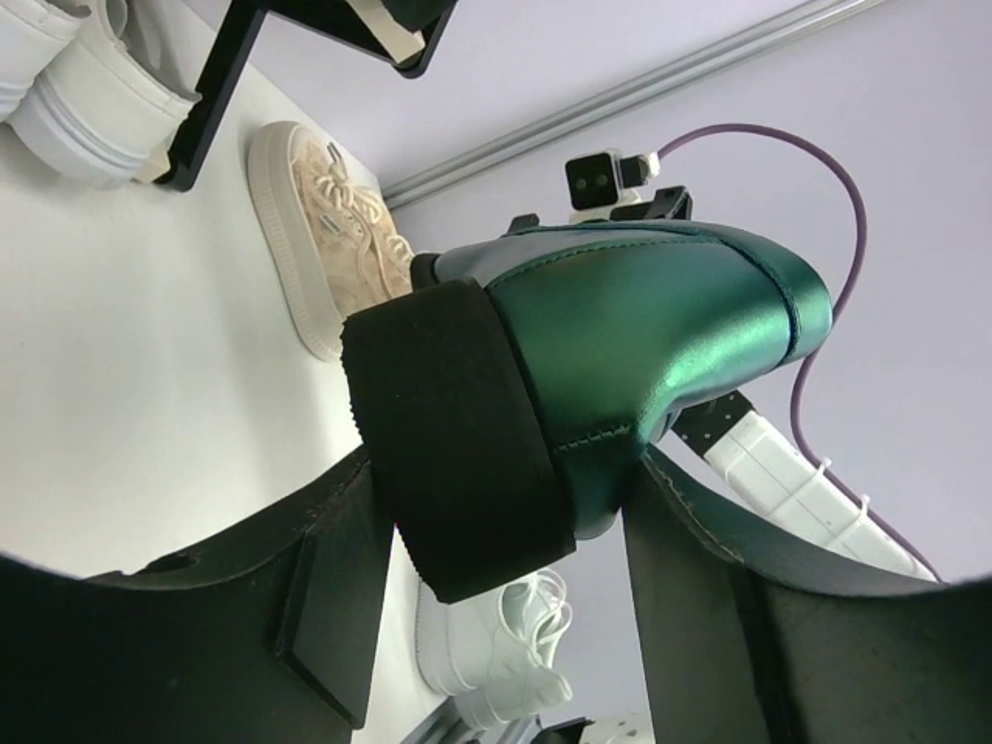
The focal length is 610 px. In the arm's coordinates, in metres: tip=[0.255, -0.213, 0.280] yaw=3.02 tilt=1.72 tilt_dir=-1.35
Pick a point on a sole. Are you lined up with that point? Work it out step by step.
Sole: pixel (470, 489)
Spot straight below the gripper: (507, 450)
Offset right in the picture ≈ -0.017 m
Offset up in the picture ≈ -0.034 m
Picture right, in the arm's axes = (cos(yaw), sin(yaw)) = (cos(3.02), sin(3.02)) = (-0.993, 0.121)
Picture up, in the arm's axes = (-sin(yaw), cos(yaw)) = (-0.121, -0.993)
Move = offset right · picture right + offset up · picture up = -0.017 · (-0.993, 0.121) + (-0.034) · (-0.121, -0.993) = (0.021, 0.032) m
Goal = tip + move = (0.255, -0.213) + (0.021, 0.032) = (0.276, -0.181) m
Distance to move = √(0.021² + 0.032²) = 0.038 m
Lined up (within 0.02 m)? 0.038 ≥ 0.02, so no
